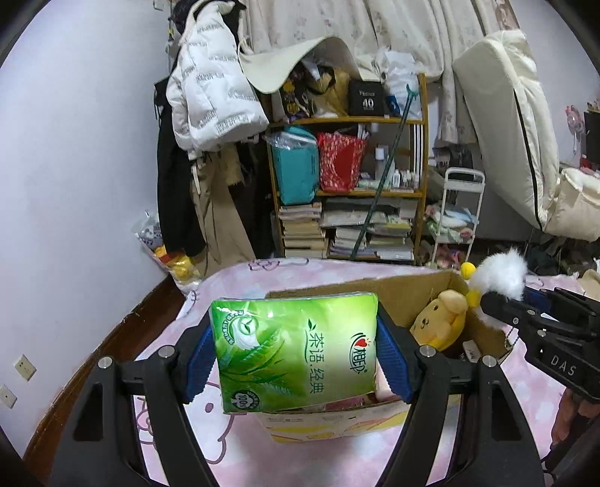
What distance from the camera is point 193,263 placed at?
1.00m

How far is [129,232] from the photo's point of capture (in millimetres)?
867

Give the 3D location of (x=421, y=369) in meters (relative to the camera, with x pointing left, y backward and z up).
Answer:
(-0.045, -0.066, -0.045)

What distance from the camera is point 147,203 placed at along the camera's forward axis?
94.3 cm

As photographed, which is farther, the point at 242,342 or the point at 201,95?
the point at 201,95

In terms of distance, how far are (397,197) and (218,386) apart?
1.04 m

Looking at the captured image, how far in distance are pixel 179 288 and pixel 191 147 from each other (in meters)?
0.71

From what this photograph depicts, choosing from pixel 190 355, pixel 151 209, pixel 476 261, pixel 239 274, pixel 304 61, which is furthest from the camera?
pixel 476 261

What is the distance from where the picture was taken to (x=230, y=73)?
1.987 ft

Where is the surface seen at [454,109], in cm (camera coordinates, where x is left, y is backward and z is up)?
(-76.7, -78.6, 65.3)

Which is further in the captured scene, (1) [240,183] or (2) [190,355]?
(1) [240,183]

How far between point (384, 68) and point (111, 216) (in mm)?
1388

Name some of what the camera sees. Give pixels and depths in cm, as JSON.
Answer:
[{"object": "green tissue pack", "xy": [296, 348], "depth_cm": 8.7}, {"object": "wooden bookshelf", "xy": [400, 194], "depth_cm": 93.7}, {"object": "hanging white puffer jacket", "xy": [210, 86], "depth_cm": 57.1}, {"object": "yellow plush dog", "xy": [441, 318], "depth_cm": 21.2}]

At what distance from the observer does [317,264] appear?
20.15 inches

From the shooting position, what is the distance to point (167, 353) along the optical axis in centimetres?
6.9

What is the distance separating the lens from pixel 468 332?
20.7 centimetres

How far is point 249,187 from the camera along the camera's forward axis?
1102 millimetres

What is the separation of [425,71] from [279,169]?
905mm
